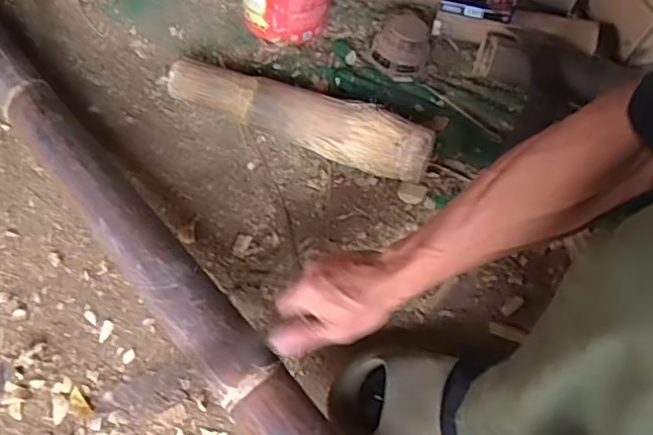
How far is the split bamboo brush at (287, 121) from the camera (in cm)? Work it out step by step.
Edges: (168, 72), (429, 160)
True size across the view ~ 36.3 cm
Size in pixels = sqrt((429 - 168)**2 + (160 - 72)**2) = 275 px
Focal length ~ 570 px
Depth = focal length * true size / size in pixels = 570 * 36.3 / 275 = 75.2 cm
